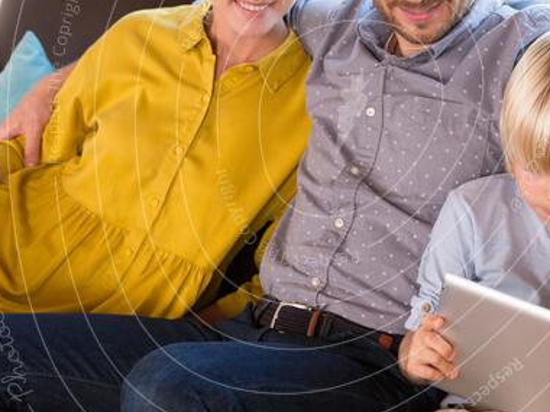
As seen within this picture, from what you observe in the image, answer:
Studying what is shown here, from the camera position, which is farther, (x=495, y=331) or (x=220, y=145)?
(x=220, y=145)

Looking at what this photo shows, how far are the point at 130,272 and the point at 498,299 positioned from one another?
643 mm

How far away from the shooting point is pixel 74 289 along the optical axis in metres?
1.80

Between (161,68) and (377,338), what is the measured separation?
53 cm

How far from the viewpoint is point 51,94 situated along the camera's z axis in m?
1.97

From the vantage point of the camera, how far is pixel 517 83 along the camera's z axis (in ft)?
4.62

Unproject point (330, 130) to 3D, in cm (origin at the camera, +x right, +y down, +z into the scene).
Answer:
(7, -10, 167)

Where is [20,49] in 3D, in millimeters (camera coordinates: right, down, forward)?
(-459, -283, 2320)

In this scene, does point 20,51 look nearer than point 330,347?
No

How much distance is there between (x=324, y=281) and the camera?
161 cm

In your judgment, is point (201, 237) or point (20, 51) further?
point (20, 51)

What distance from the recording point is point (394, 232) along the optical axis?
1578mm

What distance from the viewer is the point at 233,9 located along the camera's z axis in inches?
68.7

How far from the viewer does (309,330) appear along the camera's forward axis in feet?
5.21

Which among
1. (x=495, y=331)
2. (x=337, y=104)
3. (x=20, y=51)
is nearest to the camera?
(x=495, y=331)

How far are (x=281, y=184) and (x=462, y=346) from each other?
46 cm

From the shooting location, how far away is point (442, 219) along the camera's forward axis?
1.50m

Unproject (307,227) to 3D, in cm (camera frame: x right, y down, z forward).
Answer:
(4, 3, 165)

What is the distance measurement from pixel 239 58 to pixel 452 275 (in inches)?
22.8

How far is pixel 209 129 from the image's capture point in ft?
5.73

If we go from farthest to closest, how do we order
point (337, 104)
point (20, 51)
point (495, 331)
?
1. point (20, 51)
2. point (337, 104)
3. point (495, 331)

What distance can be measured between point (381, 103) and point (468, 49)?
0.13 metres

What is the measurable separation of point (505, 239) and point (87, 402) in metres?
0.55
